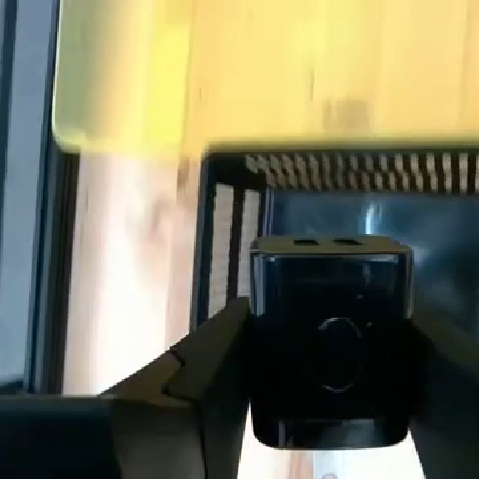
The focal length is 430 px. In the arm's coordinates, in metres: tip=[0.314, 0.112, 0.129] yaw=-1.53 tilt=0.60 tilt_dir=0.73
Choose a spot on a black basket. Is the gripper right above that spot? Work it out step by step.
Black basket: at (447, 197)
Spot straight below the gripper: (326, 319)
Offset right in the picture ≈ 0.024 m
Offset up in the picture ≈ 0.054 m
Picture right, in the arm's axes = (cos(yaw), sin(yaw)) = (cos(-1.53), sin(-1.53)) = (0.041, -0.999)
Picture up, in the arm's axes = (-sin(yaw), cos(yaw)) = (0.999, 0.041)
Move = offset right × picture right + offset up × picture up = 0.024 × (0.041, -0.999) + 0.054 × (0.999, 0.041) = (0.055, -0.022) m
Target = tip + move = (0.314, 0.112) + (0.055, -0.022) = (0.369, 0.090) m
Length of the move = √(0.055² + (-0.022)²) = 0.059 m
Lined up (within 0.02 m)? 0.059 ≥ 0.02, so no
